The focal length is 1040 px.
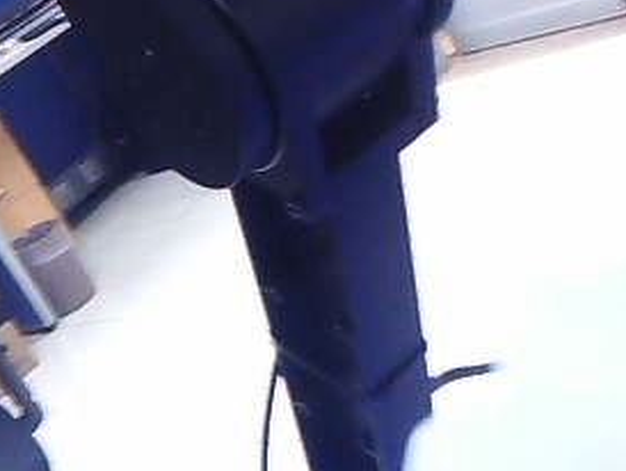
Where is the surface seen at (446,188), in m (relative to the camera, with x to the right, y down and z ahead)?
(0.348, -0.122, 2.688)

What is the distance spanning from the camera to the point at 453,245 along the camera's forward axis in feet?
7.869

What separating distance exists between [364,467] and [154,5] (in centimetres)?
18.3

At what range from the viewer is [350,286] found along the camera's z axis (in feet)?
1.011

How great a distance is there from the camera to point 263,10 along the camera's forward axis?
9.95 inches

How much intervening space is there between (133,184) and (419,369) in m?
3.812

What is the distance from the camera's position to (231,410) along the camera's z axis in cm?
225.6

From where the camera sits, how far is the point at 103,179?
4007 mm

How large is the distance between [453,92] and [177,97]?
3095 mm

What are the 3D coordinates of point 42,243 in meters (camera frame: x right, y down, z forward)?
(-0.860, 0.025, 3.350)

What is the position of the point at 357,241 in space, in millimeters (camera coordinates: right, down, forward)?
(13, 2, 302)

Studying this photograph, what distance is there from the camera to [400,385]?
1.147 ft

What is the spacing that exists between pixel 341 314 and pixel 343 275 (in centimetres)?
1.5

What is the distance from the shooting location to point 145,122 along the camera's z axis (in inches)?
10.90

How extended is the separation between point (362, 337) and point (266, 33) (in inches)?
4.33

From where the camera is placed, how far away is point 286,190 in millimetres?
281

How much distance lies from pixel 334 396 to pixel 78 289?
316.1cm

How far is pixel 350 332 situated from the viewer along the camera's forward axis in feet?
1.044
